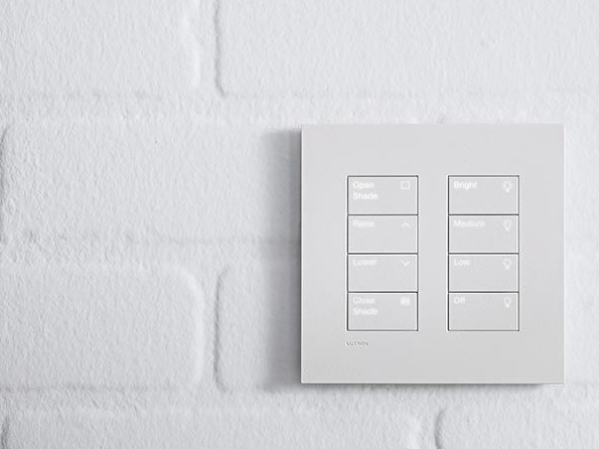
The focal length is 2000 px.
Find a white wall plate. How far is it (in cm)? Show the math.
Position in the image: (432, 255)
Edge pixels: (302, 279), (562, 231)
Span in pixels = sqrt((562 - 302)^2 + (279 - 231)^2) = 264 px
Actual span ≈ 11.9 cm
Distance = focal length * actual span / span in pixels = 2000 * 11.9 / 264 = 90.2 cm
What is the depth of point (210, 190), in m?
0.915
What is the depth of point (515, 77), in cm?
91.6
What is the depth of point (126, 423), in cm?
90.9
